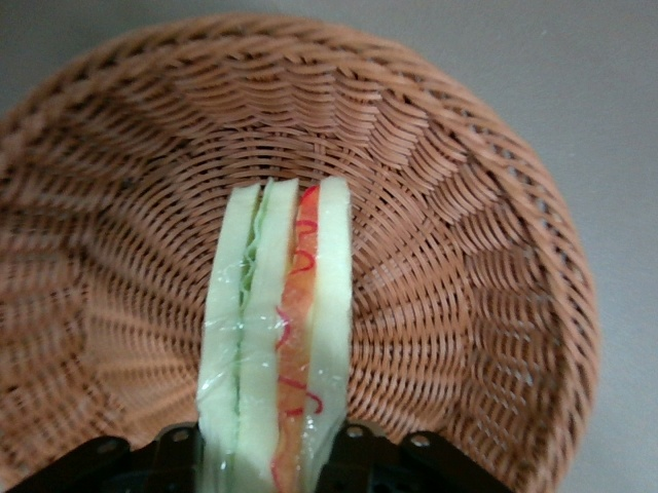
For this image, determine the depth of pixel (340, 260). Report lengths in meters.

I'd say 0.143 m.

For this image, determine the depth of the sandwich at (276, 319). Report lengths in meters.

I'd say 0.132 m.

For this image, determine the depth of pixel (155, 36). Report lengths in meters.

I'd say 0.151 m.

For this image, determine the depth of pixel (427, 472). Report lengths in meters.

I'd say 0.101 m.

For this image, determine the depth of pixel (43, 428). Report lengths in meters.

I'd say 0.210 m.

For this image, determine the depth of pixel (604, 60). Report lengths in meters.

I'd say 0.191 m.

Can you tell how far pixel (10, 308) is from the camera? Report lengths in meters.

Somewhere near 0.195 m.

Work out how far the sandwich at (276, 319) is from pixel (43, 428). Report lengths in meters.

Roughly 0.170 m in a straight line.

